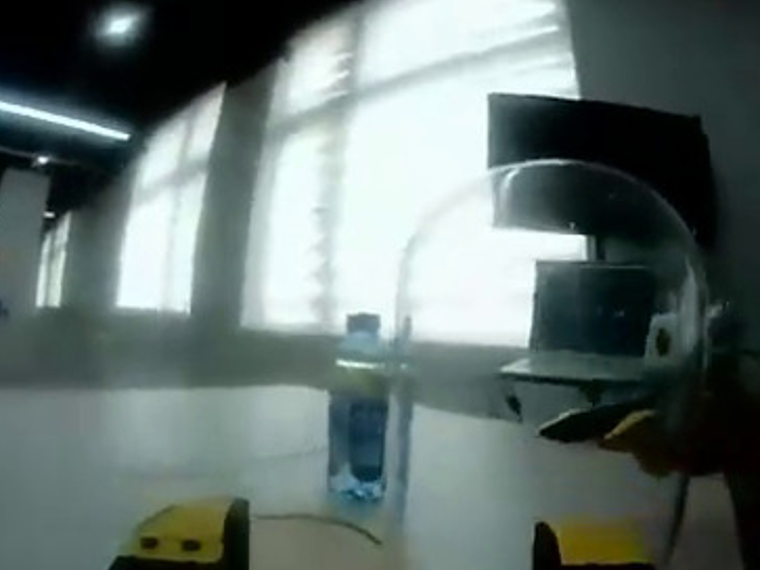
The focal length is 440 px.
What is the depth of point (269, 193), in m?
2.302
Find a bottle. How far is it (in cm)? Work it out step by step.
Position in the image: (356, 409)
Edges: (359, 315), (359, 501)
Size in the image = 501 - 315 = 186 px
Physical size ≈ 21.5 cm
Depth = focal length × physical size / size in the image = 440 × 21.5 / 186 = 50.9 cm
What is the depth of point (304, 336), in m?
2.080
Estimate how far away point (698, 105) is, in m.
1.037
